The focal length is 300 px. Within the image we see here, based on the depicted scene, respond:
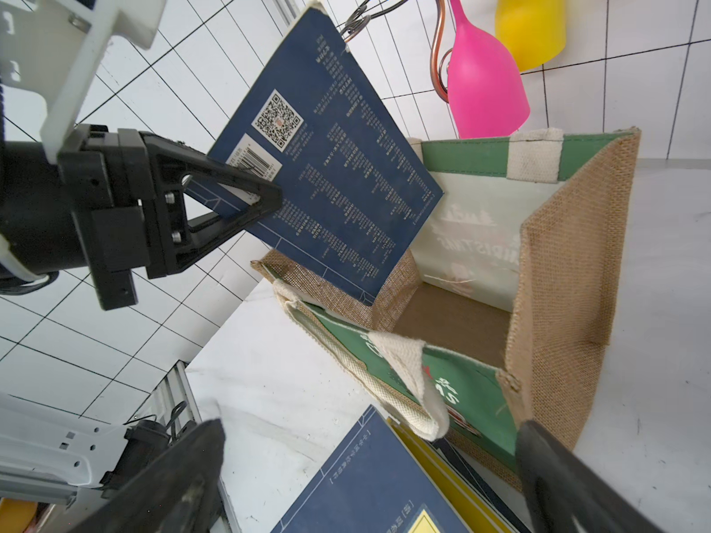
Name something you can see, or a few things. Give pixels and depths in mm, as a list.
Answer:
- canvas bag (567,258): 198 mm
- navy book (337,176): 226 mm

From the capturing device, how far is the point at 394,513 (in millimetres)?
208

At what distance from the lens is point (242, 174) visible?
0.178 m

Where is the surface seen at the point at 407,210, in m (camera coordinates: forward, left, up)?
(0.281, -0.050, 0.049)

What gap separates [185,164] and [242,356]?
0.547 metres

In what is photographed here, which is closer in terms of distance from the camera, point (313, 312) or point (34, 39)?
point (34, 39)

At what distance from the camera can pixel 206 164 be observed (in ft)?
0.528

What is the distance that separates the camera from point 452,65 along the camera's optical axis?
0.328 m

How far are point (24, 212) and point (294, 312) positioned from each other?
0.168m

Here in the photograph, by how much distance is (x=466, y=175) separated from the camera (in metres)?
0.266

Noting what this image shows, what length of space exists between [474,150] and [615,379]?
263 mm

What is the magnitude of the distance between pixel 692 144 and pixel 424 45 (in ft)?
1.350

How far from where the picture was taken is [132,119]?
1.902ft

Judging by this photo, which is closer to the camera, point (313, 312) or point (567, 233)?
point (567, 233)

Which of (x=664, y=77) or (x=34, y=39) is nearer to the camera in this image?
(x=34, y=39)

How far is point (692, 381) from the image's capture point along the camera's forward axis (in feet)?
0.858

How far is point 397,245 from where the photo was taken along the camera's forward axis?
29.0 centimetres

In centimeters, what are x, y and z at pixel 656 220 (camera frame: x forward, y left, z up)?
(35.9, -38.1, 5.4)
